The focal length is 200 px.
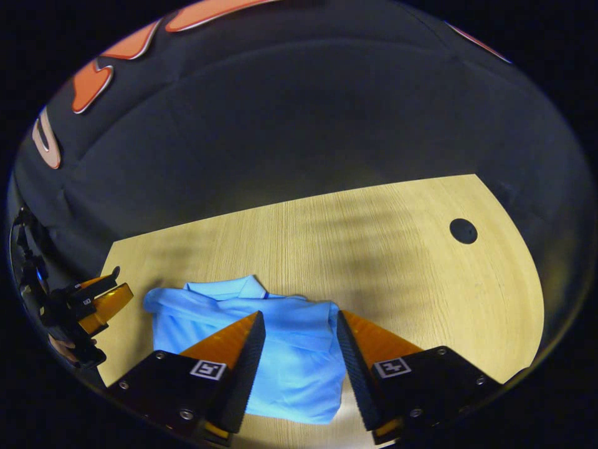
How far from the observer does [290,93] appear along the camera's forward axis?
16.3cm

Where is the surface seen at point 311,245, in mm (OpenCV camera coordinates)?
(19, 34, 289)

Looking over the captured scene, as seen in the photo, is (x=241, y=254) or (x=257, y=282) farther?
(x=241, y=254)

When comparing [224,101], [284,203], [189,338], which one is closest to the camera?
[224,101]

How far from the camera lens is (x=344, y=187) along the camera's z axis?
0.33m

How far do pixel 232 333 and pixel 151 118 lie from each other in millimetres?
266

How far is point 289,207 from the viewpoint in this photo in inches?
13.71

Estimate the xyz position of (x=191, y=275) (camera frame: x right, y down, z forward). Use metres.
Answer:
(-0.184, 0.099, 0.297)

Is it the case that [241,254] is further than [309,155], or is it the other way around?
[241,254]

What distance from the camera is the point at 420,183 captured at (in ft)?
1.05

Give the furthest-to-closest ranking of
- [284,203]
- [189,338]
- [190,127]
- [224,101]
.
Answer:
[284,203] > [189,338] > [190,127] > [224,101]

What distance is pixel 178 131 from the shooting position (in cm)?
18.5

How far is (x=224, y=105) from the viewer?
0.546ft

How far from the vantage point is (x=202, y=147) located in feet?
0.71

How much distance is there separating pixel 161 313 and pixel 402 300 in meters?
0.36

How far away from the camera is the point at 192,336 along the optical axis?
0.706ft

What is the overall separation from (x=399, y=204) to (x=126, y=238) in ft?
2.27

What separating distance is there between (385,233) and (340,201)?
10.2 centimetres

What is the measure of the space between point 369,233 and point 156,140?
33.5 cm

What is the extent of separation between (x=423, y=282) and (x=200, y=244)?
0.37 m

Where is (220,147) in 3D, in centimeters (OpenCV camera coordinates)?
(-10.0, -11.2, 22.3)

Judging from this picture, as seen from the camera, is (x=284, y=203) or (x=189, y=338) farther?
(x=284, y=203)

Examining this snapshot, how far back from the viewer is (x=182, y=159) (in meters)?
0.23
